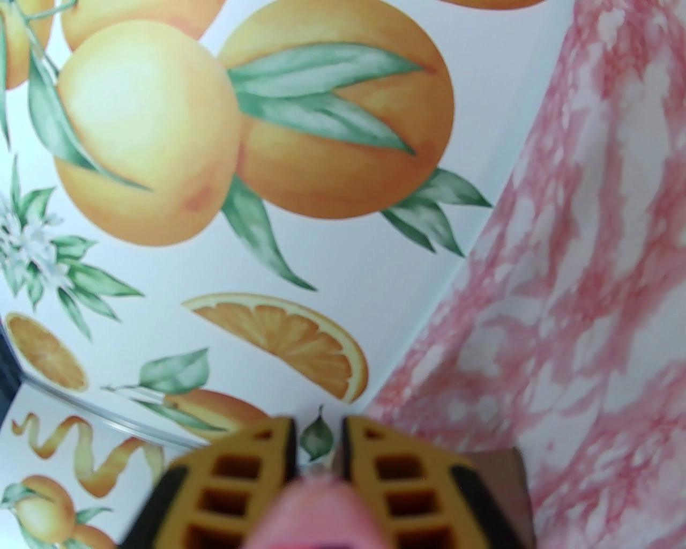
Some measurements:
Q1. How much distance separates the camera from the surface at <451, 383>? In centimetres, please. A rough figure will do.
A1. ~38 cm

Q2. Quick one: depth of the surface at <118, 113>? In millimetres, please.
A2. ~358 mm

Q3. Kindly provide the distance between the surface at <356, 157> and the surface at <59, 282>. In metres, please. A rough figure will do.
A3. ~0.57 m

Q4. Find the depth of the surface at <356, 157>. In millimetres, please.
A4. ~388 mm

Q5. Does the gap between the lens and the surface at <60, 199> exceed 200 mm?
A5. Yes

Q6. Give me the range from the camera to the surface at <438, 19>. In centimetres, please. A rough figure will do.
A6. ~29 cm

